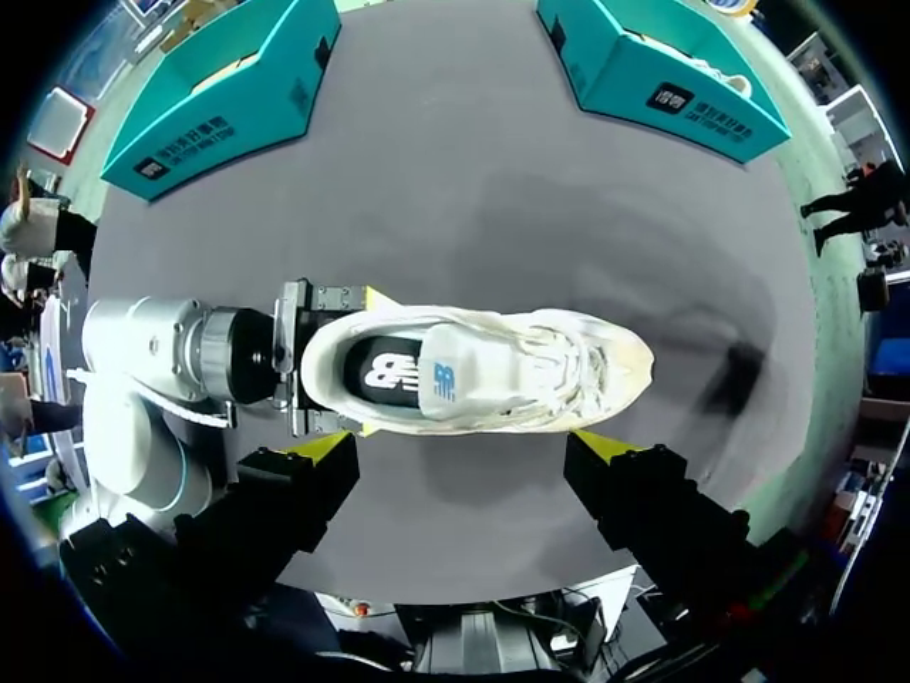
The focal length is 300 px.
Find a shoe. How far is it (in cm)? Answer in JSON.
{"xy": [484, 373], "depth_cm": 20.1}
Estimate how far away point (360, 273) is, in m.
0.281
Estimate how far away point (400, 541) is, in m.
0.272
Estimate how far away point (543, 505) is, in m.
0.276
